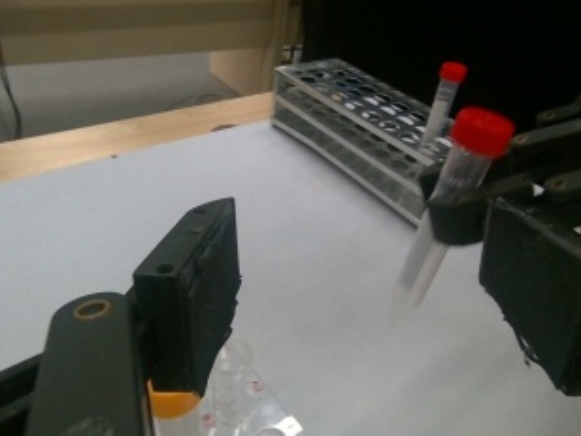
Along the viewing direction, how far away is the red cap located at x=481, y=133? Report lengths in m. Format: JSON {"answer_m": 0.150}
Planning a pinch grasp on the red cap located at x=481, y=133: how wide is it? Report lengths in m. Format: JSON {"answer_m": 0.022}
